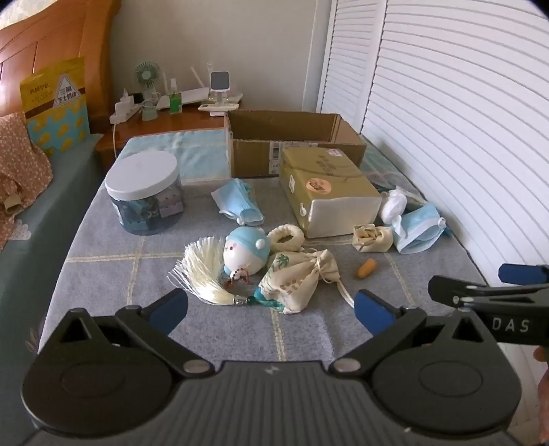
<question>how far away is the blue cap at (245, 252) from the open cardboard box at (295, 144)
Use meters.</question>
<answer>Straight line: 0.205 m.</answer>
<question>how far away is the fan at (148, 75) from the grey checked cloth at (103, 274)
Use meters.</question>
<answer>Straight line: 0.729 m.</answer>
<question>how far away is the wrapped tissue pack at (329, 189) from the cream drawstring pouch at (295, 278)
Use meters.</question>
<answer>Straight line: 0.116 m.</answer>
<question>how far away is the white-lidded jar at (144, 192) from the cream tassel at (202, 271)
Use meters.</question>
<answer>Straight line: 0.109 m.</answer>
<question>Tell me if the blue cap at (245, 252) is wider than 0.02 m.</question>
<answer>yep</answer>
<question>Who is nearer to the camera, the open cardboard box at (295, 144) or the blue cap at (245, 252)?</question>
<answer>Looks like the blue cap.</answer>
